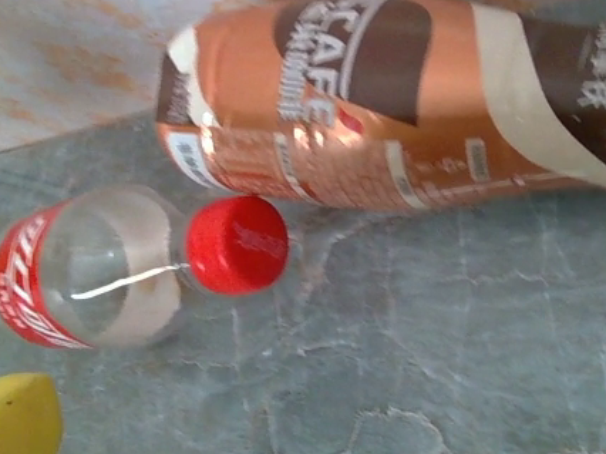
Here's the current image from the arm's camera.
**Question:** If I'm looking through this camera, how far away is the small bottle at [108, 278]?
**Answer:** About 210 millimeters

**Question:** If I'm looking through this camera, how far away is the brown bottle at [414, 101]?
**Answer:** About 118 millimeters

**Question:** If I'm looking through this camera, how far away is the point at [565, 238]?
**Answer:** About 137 millimeters

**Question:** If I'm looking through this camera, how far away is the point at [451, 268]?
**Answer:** About 157 millimeters

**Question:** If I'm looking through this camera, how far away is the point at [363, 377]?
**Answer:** About 170 millimeters

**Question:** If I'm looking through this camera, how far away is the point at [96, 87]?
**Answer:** About 318 millimeters

